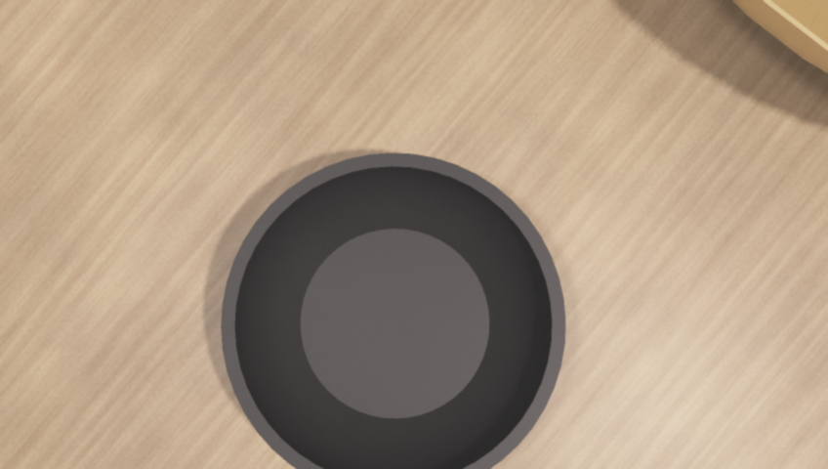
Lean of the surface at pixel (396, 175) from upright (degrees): 17
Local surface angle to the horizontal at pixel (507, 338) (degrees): 45
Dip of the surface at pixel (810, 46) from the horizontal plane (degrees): 87
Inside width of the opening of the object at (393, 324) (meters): 0.076
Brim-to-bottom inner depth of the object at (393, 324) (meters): 0.023
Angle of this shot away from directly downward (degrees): 4
